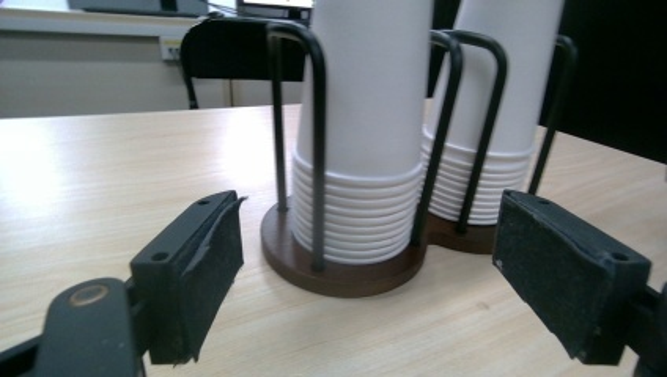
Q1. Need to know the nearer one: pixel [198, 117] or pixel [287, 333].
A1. Pixel [287, 333]

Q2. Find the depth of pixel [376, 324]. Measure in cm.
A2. 16.9 cm

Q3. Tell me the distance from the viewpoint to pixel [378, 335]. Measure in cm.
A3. 16.3 cm

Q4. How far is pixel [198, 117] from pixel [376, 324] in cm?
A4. 39.3 cm

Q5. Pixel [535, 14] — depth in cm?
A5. 18.4 cm

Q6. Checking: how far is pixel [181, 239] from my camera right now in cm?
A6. 7.1 cm

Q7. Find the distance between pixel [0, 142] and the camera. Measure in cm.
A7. 34.0 cm

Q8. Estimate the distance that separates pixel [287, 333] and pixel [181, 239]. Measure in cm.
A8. 10.7 cm

